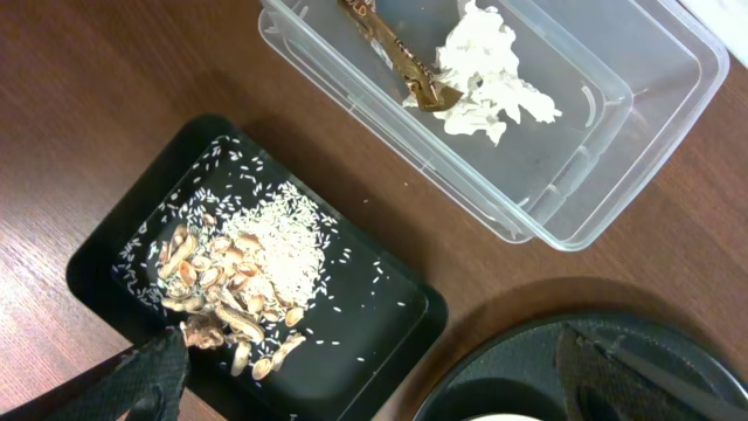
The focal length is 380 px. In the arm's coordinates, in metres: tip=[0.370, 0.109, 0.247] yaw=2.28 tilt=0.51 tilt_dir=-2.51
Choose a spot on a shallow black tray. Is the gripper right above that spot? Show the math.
Shallow black tray: pixel (329, 386)
Where the gripper would land: (361, 264)
Error right in the image ≈ -0.028 m
Error up in the image ≈ -0.111 m
Image right, in the arm's axes = (cos(yaw), sin(yaw)) = (cos(2.28), sin(2.28)) = (-0.651, 0.759)
Image up, in the arm's axes = (-sin(yaw), cos(yaw)) = (-0.759, -0.651)
Move = error right × image right + error up × image up = -0.028 × (-0.651, 0.759) + (-0.111) × (-0.759, -0.651) = (0.102, 0.051) m
New position = tip + move = (0.370, 0.109) + (0.102, 0.051) = (0.472, 0.160) m
Distance to move = √(0.102² + 0.051²) = 0.114 m
Lined up (within 0.02 m)? 0.114 ≥ 0.02, so no
